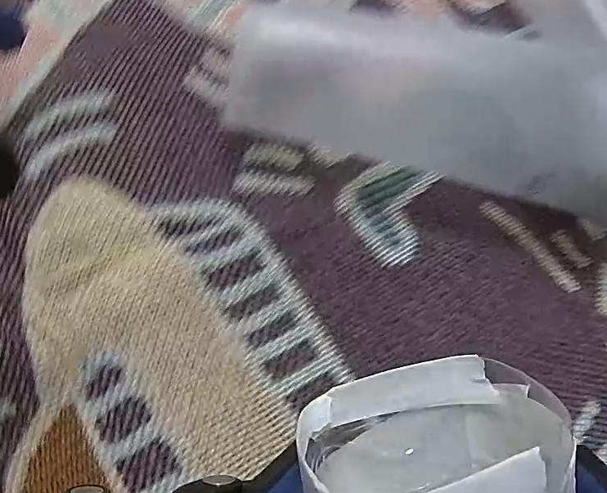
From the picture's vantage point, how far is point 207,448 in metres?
0.199

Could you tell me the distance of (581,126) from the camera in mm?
236

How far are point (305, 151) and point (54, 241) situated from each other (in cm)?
11.4

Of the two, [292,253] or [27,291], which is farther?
[292,253]

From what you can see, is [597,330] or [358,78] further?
[597,330]

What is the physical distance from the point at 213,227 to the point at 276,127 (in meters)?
0.048

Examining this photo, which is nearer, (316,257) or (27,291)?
(27,291)

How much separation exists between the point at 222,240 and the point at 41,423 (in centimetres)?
9.7

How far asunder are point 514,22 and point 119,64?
24.5 centimetres

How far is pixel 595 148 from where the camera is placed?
0.773 feet

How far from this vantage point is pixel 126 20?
28.3 cm

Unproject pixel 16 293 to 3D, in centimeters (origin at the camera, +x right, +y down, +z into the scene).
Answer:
(-10.7, 1.4, 20.8)

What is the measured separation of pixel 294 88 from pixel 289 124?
0.056 ft

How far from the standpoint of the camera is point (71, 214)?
0.227 metres

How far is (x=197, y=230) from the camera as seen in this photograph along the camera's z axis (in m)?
0.238

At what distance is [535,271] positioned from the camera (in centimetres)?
27.0

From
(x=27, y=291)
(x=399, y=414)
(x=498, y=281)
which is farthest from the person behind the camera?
(x=498, y=281)

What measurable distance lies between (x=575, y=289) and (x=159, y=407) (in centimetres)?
19.6

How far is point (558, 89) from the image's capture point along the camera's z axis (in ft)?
0.782

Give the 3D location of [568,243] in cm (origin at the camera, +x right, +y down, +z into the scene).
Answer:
(13.0, -0.3, 28.4)

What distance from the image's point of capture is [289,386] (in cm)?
21.7

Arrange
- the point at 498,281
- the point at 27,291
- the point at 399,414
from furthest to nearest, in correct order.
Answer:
the point at 498,281 > the point at 27,291 > the point at 399,414

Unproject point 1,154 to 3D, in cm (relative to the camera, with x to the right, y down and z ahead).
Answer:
(-7.2, -2.2, 13.0)
